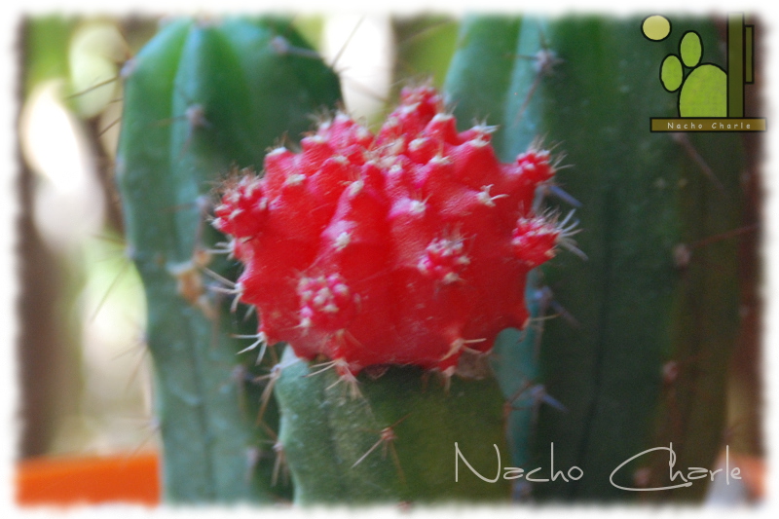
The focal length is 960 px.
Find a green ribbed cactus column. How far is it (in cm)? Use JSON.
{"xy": [625, 242], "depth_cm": 16.4}
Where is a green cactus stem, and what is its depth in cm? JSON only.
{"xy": [170, 232], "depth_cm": 17.6}
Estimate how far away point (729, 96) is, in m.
0.165
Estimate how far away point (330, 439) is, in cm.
13.6
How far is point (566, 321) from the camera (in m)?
0.165
